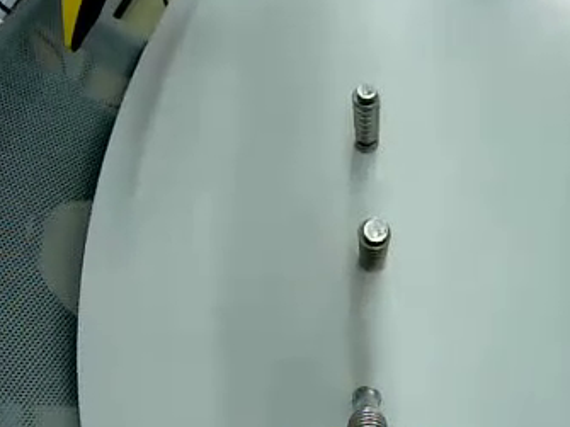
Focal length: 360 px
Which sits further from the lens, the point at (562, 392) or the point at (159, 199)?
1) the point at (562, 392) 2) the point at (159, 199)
2

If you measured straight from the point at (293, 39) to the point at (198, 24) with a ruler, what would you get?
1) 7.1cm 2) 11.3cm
2

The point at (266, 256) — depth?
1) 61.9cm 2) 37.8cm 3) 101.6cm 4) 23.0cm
4

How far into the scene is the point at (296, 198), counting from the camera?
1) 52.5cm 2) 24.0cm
2

